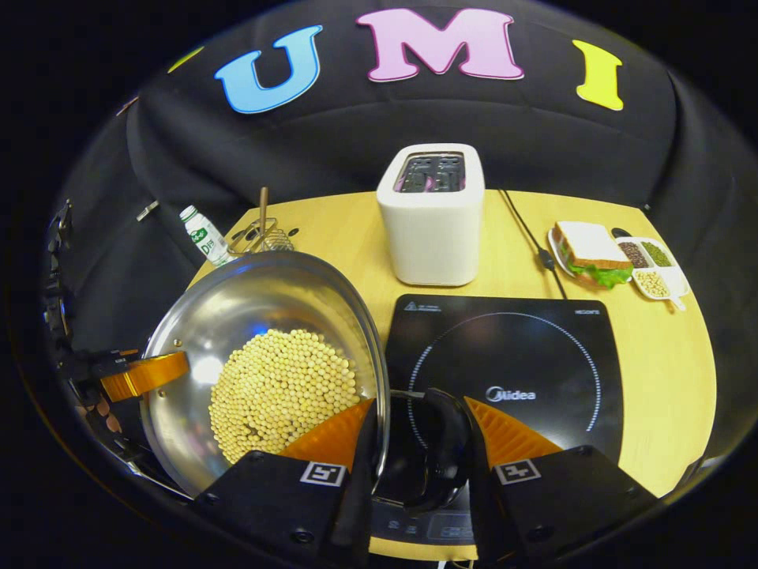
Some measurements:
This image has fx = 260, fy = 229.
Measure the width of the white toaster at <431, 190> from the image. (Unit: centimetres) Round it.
12 centimetres.
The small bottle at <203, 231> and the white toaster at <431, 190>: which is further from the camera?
The small bottle.
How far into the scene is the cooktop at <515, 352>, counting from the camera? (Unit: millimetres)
258 millimetres.
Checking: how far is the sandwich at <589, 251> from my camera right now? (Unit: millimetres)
340 millimetres.
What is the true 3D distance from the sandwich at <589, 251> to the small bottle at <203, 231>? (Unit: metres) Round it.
0.72 metres.
